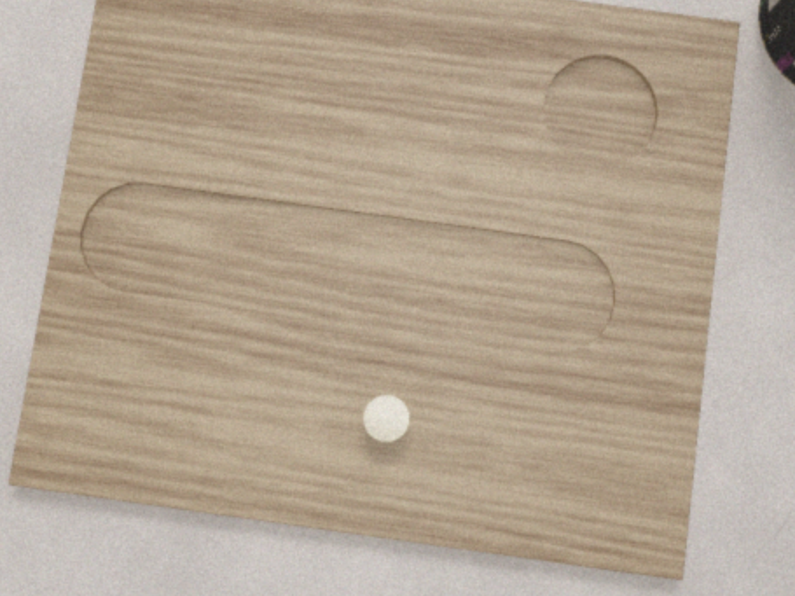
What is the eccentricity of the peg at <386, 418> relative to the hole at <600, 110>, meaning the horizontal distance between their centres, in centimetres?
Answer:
11 centimeters
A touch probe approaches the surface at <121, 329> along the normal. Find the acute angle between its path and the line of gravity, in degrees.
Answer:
0°
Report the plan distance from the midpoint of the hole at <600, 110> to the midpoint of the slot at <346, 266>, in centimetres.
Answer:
9 centimeters
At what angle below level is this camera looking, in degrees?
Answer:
85°
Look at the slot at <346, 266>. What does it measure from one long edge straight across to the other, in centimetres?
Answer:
3 centimeters
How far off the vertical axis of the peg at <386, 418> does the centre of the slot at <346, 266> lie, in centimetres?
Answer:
5 centimeters
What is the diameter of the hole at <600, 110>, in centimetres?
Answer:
3 centimeters
